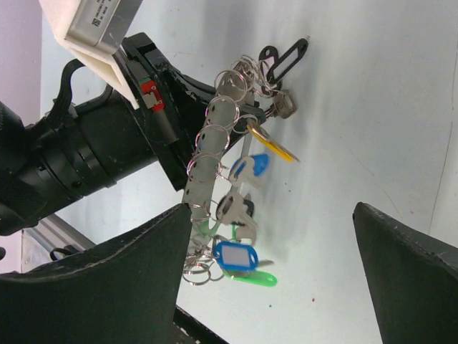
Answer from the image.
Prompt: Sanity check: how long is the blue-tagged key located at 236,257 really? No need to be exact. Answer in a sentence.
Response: The object referred to as the blue-tagged key located at 236,257 is roughly 3cm long.

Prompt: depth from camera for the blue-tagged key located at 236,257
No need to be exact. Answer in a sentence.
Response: Seen from the camera, the blue-tagged key located at 236,257 lies at a depth of 19cm.

